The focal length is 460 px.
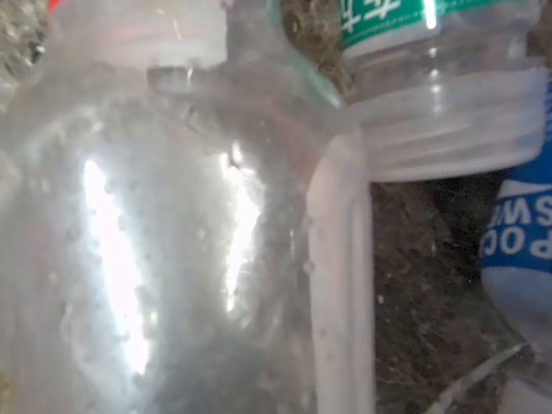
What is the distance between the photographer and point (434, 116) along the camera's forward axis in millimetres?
98

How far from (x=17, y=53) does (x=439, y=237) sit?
5.00 inches

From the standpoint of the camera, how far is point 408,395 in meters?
0.138

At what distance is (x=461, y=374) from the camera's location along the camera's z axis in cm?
14.2

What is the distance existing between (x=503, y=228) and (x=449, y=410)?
0.058m

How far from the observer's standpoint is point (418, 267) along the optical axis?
0.139 meters

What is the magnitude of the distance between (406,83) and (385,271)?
0.056 m

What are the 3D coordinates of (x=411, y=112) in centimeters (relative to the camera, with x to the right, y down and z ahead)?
(2.6, -1.7, 9.8)

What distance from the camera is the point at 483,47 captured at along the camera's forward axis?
99mm

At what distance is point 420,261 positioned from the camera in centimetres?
13.9

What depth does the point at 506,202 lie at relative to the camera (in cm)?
11.4

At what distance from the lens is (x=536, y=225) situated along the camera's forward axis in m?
0.106

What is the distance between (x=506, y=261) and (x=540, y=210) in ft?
0.039

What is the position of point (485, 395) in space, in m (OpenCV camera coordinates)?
(0.059, 0.052, 0.144)

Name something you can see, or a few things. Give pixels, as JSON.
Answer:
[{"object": "clear bottle", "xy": [176, 304]}]
